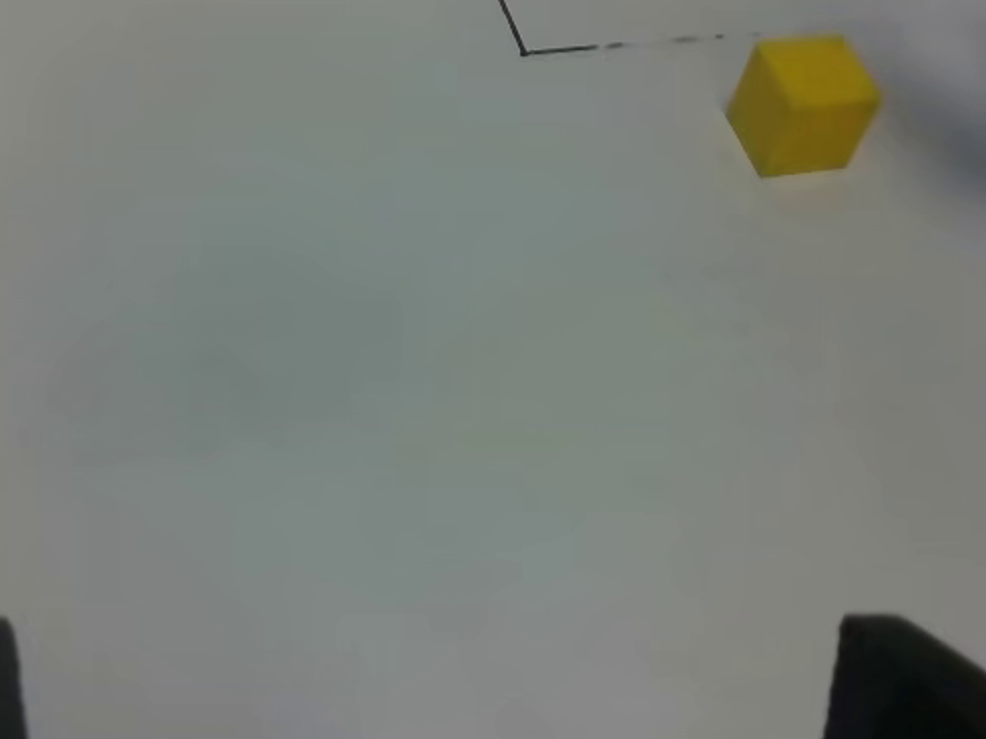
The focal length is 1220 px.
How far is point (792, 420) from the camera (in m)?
0.430
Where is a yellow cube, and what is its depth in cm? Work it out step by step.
Location: (802, 107)
Edge pixels: (727, 110), (877, 101)
Span in the image = √((877 - 727)² + (110 - 101)²) = 150 px
True span ≈ 6.0 cm
Distance = focal length · true span / span in the image = 1220 · 6.0 / 150 = 48.8 cm
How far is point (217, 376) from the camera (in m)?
0.424
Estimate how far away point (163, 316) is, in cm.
43.7
